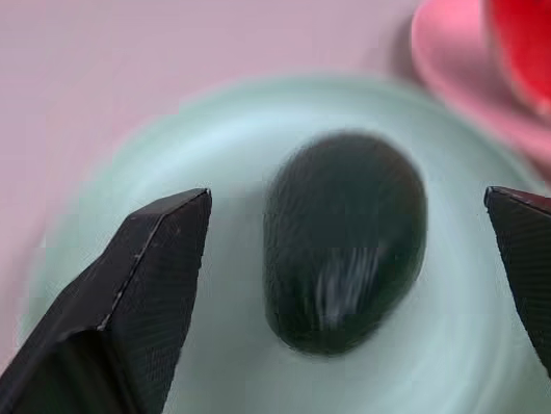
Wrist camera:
the avocado longest visible dimension: 0.073 m.
required jaw opening for the avocado: 0.051 m.
